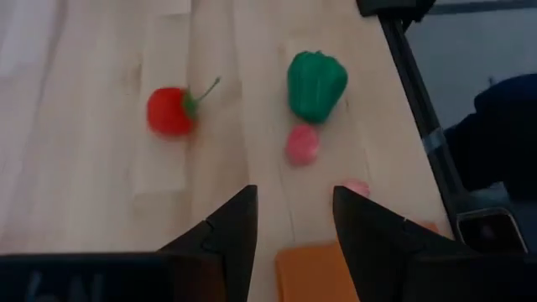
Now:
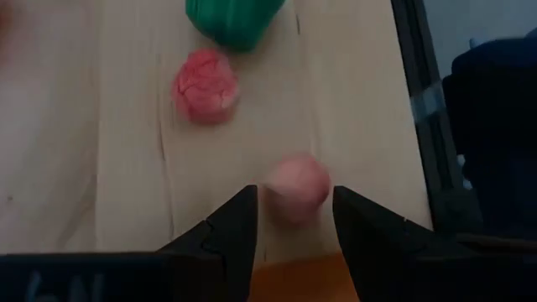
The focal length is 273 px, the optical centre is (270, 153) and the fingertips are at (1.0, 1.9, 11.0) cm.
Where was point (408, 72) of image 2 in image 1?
[418, 122]
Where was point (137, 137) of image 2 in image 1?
[268, 174]
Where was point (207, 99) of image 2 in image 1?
[304, 151]
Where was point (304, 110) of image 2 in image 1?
[356, 152]
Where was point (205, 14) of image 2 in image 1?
[303, 108]
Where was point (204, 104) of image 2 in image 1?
[303, 153]
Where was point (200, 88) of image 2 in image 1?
[300, 145]
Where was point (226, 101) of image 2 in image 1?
[314, 151]
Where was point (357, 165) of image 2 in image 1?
[392, 182]
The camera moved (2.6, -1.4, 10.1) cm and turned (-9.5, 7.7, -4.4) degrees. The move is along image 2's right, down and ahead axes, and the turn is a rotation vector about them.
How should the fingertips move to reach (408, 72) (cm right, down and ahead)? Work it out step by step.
Same point in image 1: (418, 122)
Lens distortion: small
Corrected for the turn = (418, 122) rotated by (9.5, -7.7, 4.4) degrees = (380, 88)
Parallax in x = 380 - 408 = -28 px
Pixels from centre = 380 - 270 = 110 px
Depth = (focal length × move right - pixels from centre × move ahead) / parallax = (273 × 2.6 - 110 × 10.1) / (-28) = (709.8 - 1111) / (-28) = -401.2 / (-28) = 14.3 cm
Right of the camera = (x - centre x) × depth / focal length = (408 - 270) × 14.3 / 273 = 7.2 cm
Down from the camera = (y - centre y) × depth / focal length = (72 - 153) × 14.3 / 273 = -4.2 cm
From the fingertips = (right, down, depth) - fingertips = (7.2, -4.2, 14.3) - (1.0, 1.9, 11.0) = (6.2, -6.1, 3.3) cm
Would closing now pinch that exact spot? no
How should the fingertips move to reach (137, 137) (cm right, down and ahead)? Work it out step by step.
Same point in image 1: (268, 174)
Lens distortion: small
Corrected for the turn = (268, 174) rotated by (9.5, -7.7, 4.4) degrees = (231, 127)
Parallax in x = 231 - 137 = 94 px
Pixels from centre = 231 - 270 = -39 px
Depth = (focal length × move right - pixels from centre × move ahead) / parallax = (273 × 2.6 - (-39) × 10.1) / 94 = (709.8 - (-393.9)) / 94 = 1103.7 / 94 = 11.7 cm
Right of the camera = (x - centre x) × depth / focal length = (137 - 270) × 11.7 / 273 = -5.7 cm
Down from the camera = (y - centre y) × depth / focal length = (137 - 153) × 11.7 / 273 = -0.7 cm
From the fingertips = (right, down, depth) - fingertips = (-5.7, -0.7, 11.7) - (1.0, 1.9, 11.0) = (-6.7, -2.6, 0.7) cm
Would closing now pinch that exact spot? no
